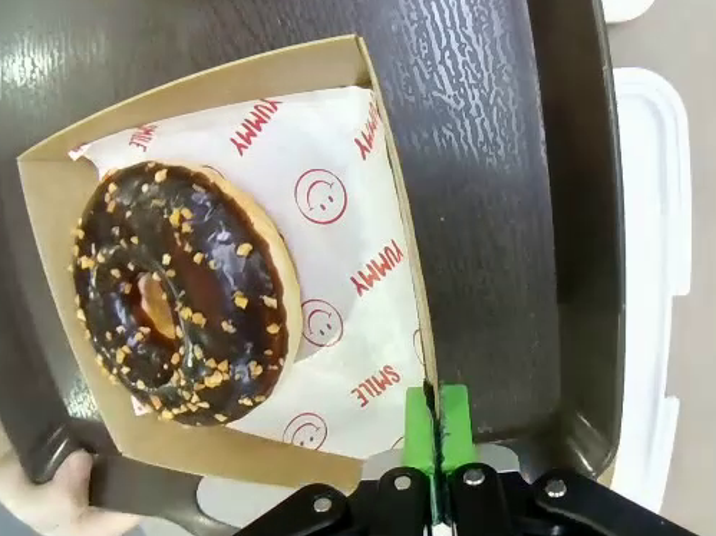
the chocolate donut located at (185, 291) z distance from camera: 6 in
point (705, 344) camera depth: 16 in
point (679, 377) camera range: 16 in
